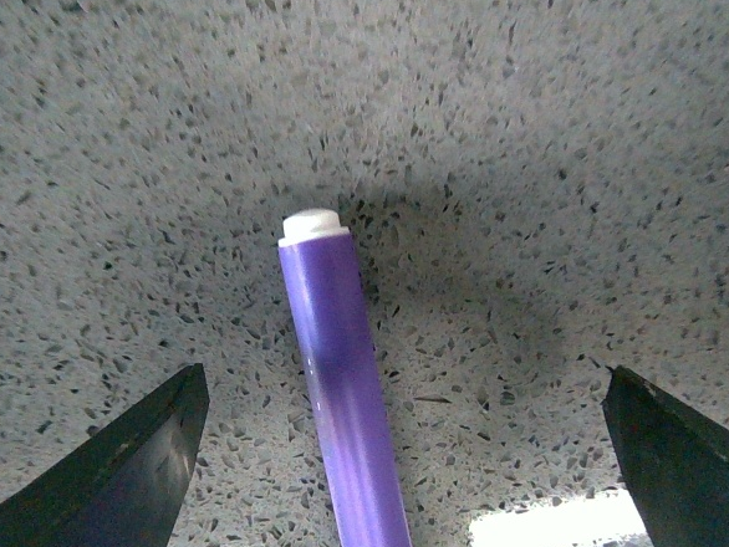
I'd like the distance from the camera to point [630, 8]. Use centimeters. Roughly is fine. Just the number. 11
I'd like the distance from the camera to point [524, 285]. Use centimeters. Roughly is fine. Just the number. 11
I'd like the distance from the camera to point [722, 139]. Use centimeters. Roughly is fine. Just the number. 11
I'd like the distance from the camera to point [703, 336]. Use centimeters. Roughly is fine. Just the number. 12
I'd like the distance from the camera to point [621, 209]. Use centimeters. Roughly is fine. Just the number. 11
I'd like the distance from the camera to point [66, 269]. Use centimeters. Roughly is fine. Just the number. 11
